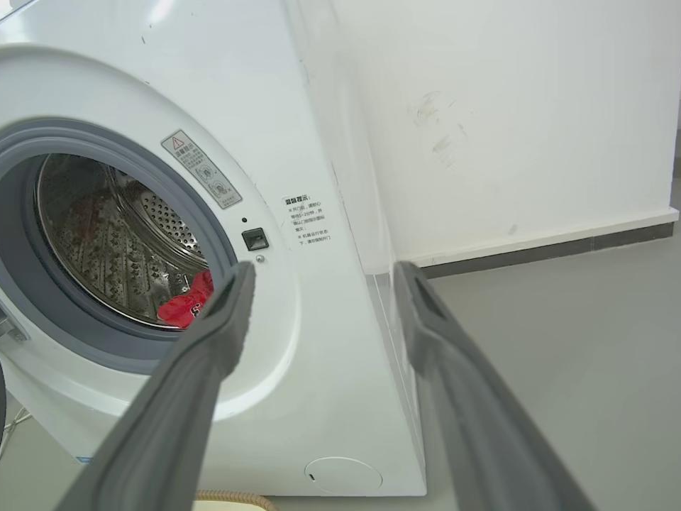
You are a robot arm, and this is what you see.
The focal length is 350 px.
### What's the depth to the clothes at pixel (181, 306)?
56 cm, roughly.

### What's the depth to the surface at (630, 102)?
77 cm, roughly.

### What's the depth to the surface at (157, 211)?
79 cm, roughly.

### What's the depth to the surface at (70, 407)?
51 cm, roughly.

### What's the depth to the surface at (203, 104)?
27 cm, roughly.

